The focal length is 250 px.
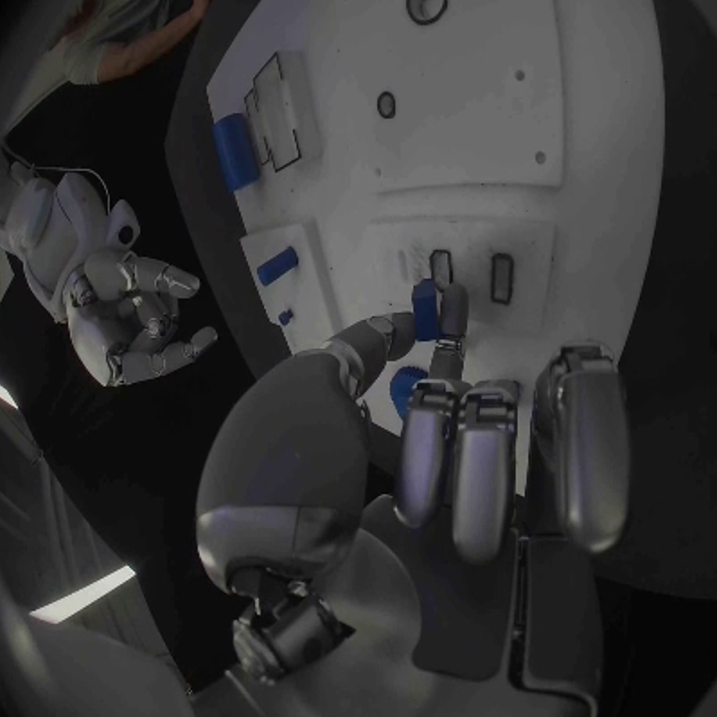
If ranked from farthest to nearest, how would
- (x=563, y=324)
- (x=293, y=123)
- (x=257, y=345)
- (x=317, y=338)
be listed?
(x=257, y=345) > (x=317, y=338) > (x=293, y=123) > (x=563, y=324)

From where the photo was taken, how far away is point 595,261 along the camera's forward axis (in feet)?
0.258

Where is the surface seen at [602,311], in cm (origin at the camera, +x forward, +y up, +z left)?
(8.5, 2.0, -12.8)

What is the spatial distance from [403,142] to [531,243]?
0.080m

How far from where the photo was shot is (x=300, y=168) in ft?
0.587

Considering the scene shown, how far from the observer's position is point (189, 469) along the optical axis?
0.910 metres

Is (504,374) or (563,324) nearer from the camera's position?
(563,324)

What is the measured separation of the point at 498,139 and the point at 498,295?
0.067 meters

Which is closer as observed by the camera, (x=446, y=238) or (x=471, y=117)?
(x=471, y=117)

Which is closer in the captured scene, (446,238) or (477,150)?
(477,150)

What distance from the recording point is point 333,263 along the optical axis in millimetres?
212

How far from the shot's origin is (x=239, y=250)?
13.61 inches

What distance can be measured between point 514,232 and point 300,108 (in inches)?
6.08

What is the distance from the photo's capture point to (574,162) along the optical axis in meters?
0.067

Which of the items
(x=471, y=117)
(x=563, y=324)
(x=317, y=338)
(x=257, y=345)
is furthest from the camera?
(x=257, y=345)

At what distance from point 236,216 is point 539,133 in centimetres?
35.2

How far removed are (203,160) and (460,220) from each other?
0.398 m

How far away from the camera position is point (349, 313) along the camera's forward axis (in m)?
0.234

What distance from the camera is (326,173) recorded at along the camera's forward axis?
0.166 m

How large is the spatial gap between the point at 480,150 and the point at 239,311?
50.4 centimetres

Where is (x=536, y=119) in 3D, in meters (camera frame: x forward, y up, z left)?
(0.065, 0.083, -0.072)

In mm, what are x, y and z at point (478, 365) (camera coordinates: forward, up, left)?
(163, -4, -88)

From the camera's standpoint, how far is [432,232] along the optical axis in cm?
12.9
